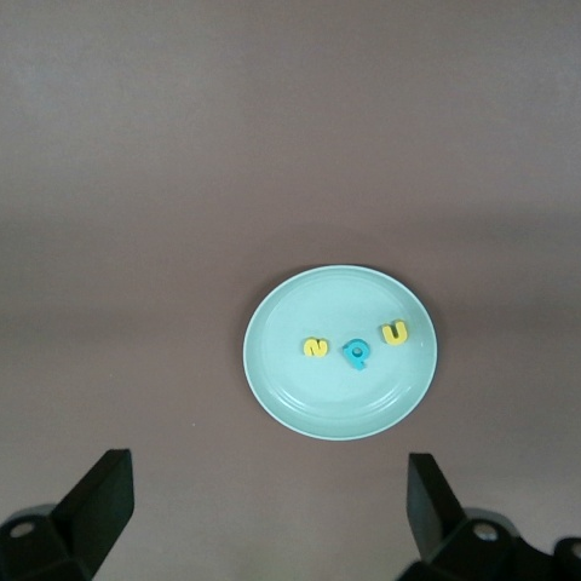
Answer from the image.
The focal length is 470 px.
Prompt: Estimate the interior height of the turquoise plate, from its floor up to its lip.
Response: 1.8 cm

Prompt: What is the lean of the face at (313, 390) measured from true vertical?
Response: 88°

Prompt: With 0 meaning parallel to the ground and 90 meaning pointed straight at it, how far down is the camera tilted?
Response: 72°

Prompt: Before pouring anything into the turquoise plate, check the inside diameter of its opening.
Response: 18.8 cm

